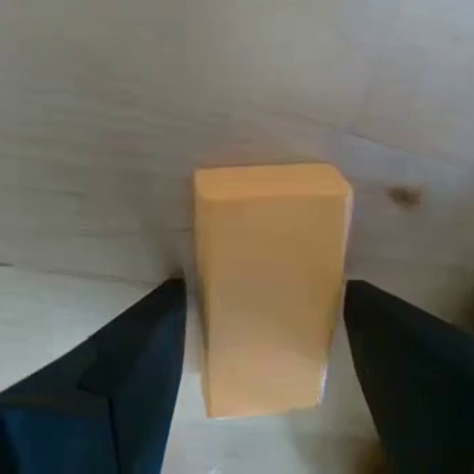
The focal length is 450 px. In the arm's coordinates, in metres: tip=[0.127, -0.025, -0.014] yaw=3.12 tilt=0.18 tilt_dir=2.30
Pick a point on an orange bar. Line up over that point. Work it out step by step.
Orange bar: pixel (269, 287)
Where the gripper would land: (271, 299)
Offset right in the image ≈ -0.003 m
Offset up in the image ≈ 0.012 m
Image right, in the arm's axes = (cos(yaw), sin(yaw)) = (cos(3.12), sin(3.12)) = (-1.000, 0.022)
Image up, in the arm's axes = (-sin(yaw), cos(yaw)) = (-0.022, -1.000)
Move = offset right × image right + offset up × image up = -0.003 × (-1.000, 0.022) + 0.012 × (-0.022, -1.000) = (0.003, -0.012) m
Target = tip + move = (0.127, -0.025) + (0.003, -0.012) = (0.130, -0.037) m
Distance to move = √(0.003² + (-0.012)²) = 0.012 m
Lined up before the move (within 0.02 m)? 0.012 < 0.02, so yes
